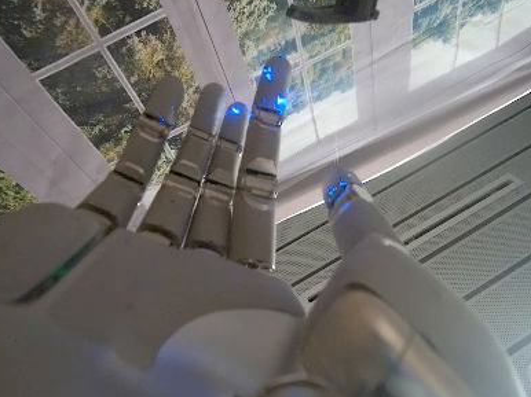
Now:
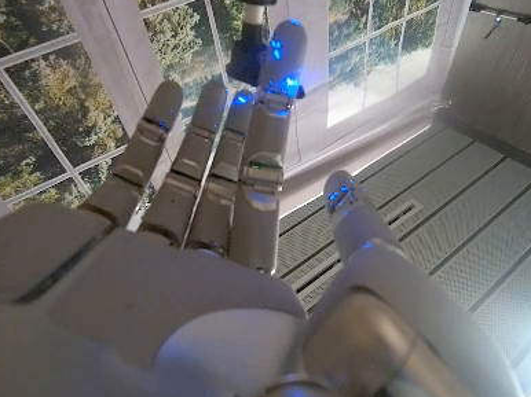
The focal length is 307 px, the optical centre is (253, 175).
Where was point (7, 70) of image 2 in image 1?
[109, 48]
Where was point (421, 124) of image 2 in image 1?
[527, 84]
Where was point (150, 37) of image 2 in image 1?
[227, 6]
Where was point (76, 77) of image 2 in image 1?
[163, 51]
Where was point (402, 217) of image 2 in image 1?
[494, 194]
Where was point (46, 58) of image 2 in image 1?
[138, 34]
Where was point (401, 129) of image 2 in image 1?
[500, 91]
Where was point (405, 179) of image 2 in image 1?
[501, 150]
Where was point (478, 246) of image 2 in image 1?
out of view
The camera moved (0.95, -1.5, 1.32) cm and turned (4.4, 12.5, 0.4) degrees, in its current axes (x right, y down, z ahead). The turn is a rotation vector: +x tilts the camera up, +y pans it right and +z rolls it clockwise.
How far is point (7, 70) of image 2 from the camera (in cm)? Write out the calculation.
Same point in image 1: (109, 48)
Lens distortion: small, but non-square pixels can throw off triangulation
Estimated depth ≈ 44.1 cm
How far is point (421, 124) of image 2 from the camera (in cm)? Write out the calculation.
Same point in image 1: (527, 84)
Lens distortion: small, but non-square pixels can throw off triangulation
Estimated depth ≈ 107.6 cm
